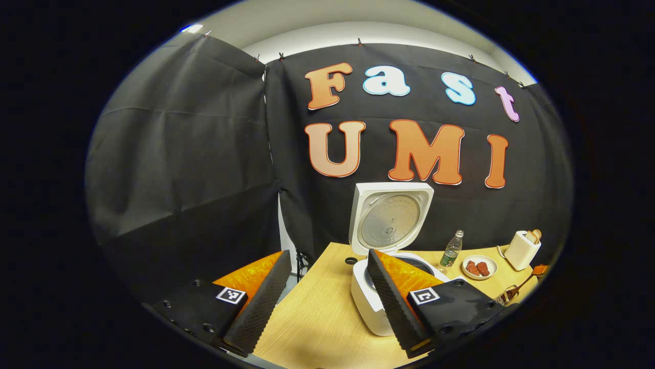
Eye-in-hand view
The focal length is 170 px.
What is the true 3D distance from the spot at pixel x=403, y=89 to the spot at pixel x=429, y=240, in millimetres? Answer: 851mm
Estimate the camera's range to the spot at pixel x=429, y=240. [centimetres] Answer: 67.6cm
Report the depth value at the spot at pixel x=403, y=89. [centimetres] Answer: 59.2cm
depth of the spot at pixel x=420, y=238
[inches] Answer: 27.1in
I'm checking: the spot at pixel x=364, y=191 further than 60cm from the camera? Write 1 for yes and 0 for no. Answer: 0
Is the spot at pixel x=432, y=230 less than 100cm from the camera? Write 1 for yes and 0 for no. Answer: 1
